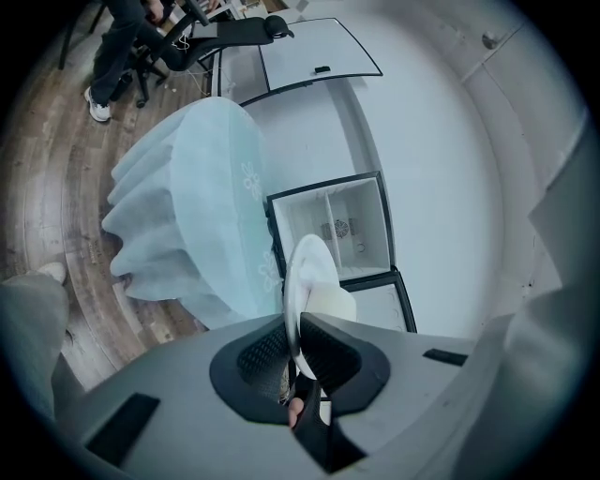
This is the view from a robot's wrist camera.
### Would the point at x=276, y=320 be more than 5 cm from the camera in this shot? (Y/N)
Y

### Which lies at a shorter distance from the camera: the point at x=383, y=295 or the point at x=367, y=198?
point at x=383, y=295

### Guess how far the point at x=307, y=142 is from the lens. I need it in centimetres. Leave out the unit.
101

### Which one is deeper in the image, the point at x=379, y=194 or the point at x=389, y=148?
point at x=389, y=148

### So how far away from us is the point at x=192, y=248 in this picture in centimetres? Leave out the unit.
20

